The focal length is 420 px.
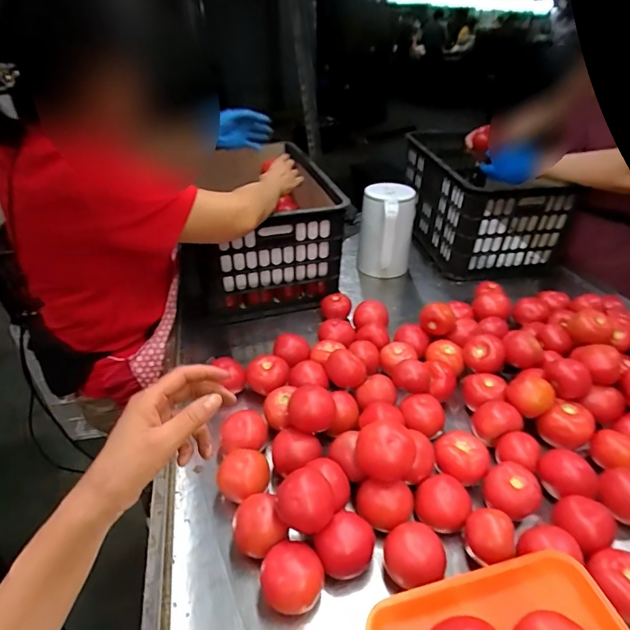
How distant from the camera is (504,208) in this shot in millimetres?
1006

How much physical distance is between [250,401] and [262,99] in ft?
1.678

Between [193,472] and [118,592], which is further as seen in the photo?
[118,592]

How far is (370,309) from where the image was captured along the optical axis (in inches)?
35.54

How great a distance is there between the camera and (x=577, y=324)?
76.9 cm

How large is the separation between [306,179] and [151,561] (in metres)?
0.655

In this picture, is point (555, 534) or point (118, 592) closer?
point (555, 534)

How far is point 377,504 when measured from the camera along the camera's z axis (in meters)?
0.555

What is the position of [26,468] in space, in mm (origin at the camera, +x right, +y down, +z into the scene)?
(-1287, 687, 1863)

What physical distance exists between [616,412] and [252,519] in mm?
599

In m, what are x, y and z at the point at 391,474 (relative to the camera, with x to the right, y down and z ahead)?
(0.100, 0.208, 0.546)

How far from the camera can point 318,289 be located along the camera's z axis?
0.990 metres

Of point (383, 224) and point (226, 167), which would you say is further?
point (383, 224)

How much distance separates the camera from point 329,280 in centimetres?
97.4

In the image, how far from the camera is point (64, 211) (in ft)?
2.090

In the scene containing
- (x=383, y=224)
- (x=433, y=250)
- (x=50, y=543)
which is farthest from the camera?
(x=433, y=250)

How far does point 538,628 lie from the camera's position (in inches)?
13.43

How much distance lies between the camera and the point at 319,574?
1.597ft

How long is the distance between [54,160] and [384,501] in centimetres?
64.0

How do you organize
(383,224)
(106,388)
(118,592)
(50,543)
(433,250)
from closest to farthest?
(50,543) < (106,388) < (383,224) < (433,250) < (118,592)

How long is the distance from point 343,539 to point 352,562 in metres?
0.027

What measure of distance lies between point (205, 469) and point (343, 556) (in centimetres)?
26.4

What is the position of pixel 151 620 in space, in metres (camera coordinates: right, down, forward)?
(-0.181, 0.338, 0.460)
